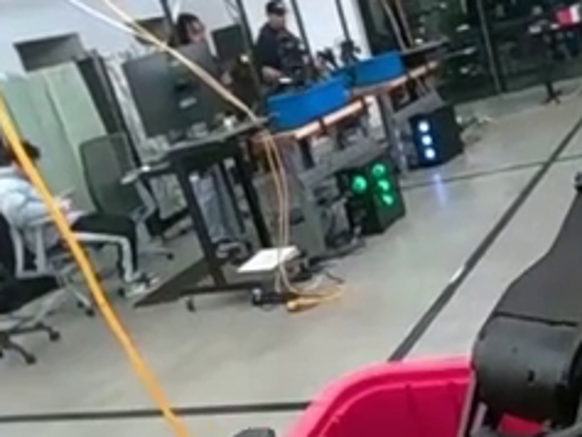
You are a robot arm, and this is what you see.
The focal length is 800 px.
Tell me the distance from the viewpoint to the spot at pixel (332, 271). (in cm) 440.5 centimeters
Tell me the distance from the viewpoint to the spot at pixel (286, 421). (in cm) 288.1 centimeters
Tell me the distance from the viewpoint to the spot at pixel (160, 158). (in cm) 428.9 centimeters
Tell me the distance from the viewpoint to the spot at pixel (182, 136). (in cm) 429.2 centimeters
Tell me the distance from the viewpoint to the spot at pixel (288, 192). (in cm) 468.1 centimeters
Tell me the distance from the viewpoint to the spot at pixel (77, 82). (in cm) 583.6 centimeters
